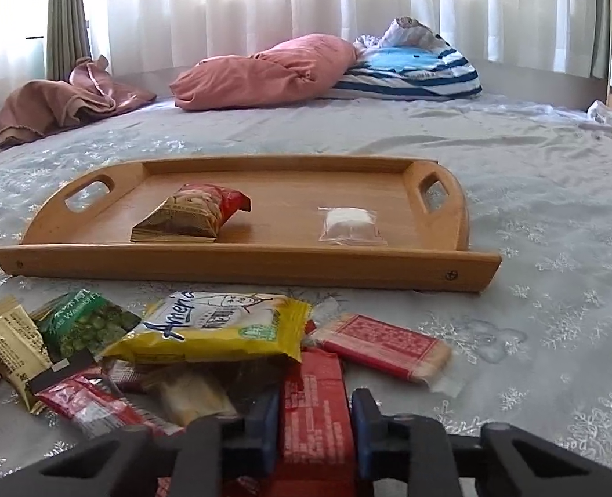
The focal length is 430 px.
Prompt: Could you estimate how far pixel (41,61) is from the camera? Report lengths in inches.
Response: Estimated at 60.5 inches.

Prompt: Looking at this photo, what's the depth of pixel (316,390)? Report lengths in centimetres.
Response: The depth is 13.4 centimetres.

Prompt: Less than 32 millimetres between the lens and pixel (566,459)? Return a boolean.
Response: False

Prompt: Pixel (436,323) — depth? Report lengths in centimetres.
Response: Close to 23.1 centimetres.

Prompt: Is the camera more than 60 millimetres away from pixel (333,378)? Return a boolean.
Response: True

